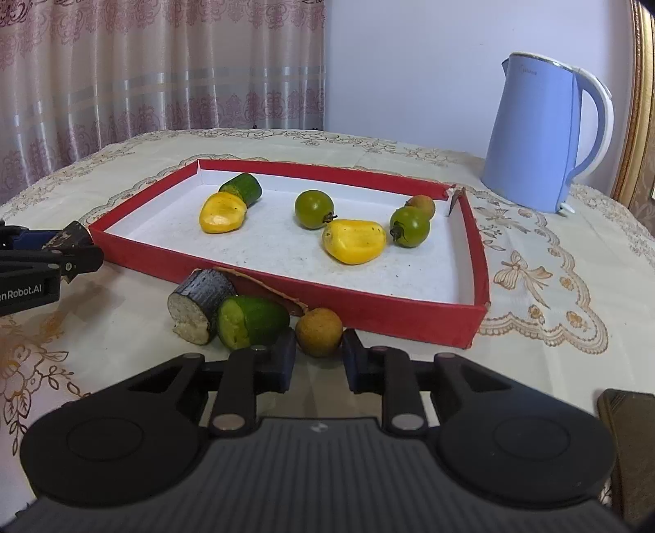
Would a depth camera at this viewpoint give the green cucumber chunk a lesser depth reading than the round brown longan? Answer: No.
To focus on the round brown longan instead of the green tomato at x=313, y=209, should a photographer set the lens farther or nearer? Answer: Nearer.
